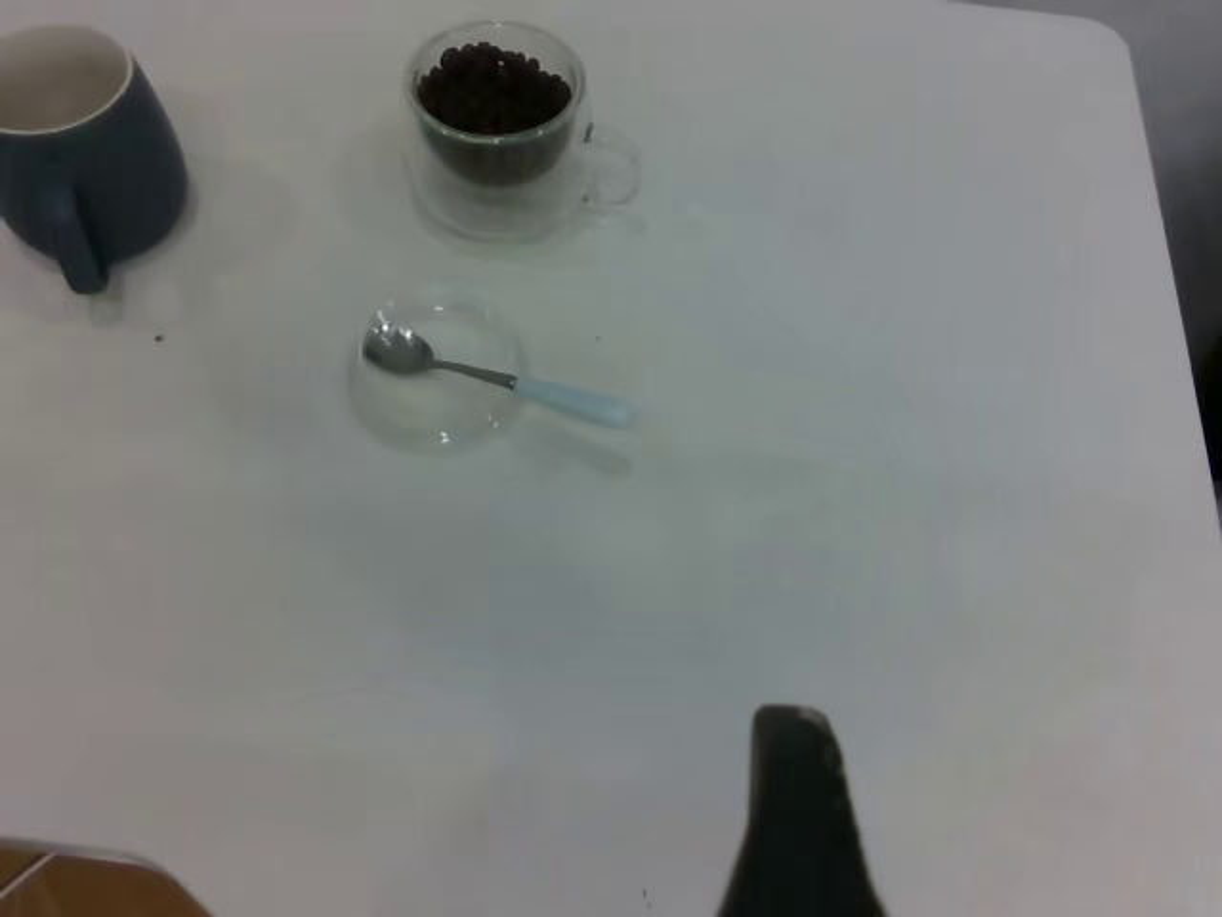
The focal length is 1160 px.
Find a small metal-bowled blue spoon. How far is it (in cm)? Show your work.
Position in the image: (392, 348)
Opposite edges: (365, 336), (618, 427)
Span in the image = √((618 - 365)² + (427 - 336)²) = 269 px
True span ≈ 13.2 cm
Distance from the camera = focal length × true span / span in the image = 1160 × 13.2 / 269 = 56.9 cm
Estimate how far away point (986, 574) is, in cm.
51.9
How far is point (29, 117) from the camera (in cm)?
55.1
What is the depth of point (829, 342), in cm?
58.4
